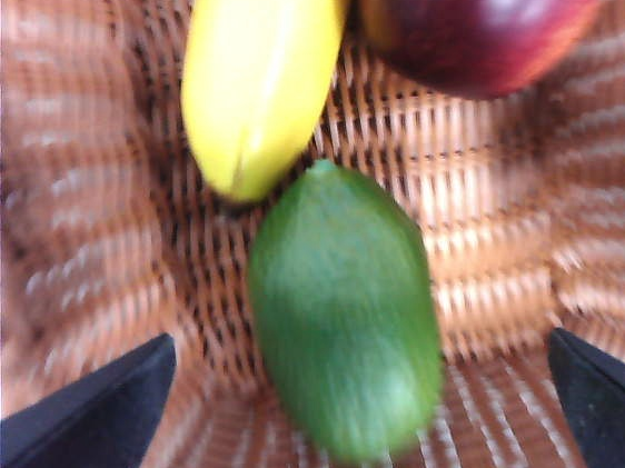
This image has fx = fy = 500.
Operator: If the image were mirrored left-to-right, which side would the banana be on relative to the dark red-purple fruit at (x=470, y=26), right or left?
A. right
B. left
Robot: A
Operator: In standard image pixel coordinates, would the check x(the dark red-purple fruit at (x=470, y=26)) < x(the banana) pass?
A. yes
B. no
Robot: B
